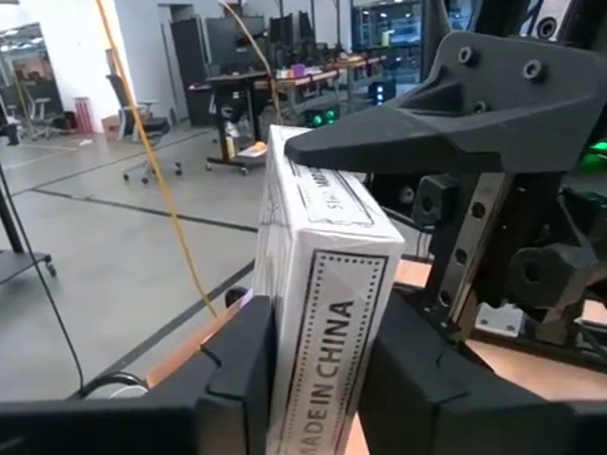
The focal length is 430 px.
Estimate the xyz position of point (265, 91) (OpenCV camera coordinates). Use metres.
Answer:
(-0.408, -1.405, 4.451)

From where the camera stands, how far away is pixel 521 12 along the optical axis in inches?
6.11

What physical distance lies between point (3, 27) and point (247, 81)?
357.5 cm

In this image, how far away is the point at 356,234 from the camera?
75mm

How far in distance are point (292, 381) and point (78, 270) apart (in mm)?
3001

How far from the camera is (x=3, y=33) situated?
5.163m

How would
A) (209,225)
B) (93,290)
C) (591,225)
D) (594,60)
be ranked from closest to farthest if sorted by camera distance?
1. (594,60)
2. (591,225)
3. (93,290)
4. (209,225)

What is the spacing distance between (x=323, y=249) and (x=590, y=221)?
11.7 centimetres

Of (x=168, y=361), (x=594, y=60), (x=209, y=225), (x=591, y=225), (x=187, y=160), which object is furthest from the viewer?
(x=187, y=160)

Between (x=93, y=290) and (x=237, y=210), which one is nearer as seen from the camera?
(x=93, y=290)

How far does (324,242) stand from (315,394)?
0.034m

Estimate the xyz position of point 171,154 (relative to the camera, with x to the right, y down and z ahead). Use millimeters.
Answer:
(-1593, -878, 5038)

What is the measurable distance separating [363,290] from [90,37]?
6.610m

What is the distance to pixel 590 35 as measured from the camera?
13.7cm

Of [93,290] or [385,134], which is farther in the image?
[93,290]

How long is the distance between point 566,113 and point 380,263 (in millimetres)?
76

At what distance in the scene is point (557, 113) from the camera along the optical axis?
11.5cm

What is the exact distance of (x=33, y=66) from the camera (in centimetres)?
543.2

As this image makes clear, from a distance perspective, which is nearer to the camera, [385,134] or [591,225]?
[385,134]

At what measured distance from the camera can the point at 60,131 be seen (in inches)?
229.24

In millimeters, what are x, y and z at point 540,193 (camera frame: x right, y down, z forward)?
(78, -11, 148)

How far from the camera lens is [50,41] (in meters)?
5.441

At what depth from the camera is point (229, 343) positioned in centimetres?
7.6
